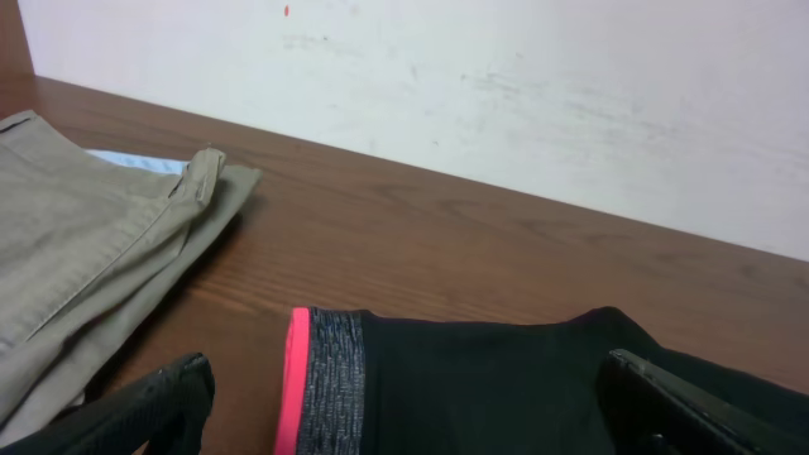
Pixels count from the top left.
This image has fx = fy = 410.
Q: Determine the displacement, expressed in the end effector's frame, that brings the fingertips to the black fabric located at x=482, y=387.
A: Move the gripper 53 mm right, 156 mm down and 140 mm forward.
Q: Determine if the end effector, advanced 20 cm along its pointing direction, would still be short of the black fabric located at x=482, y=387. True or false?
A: false
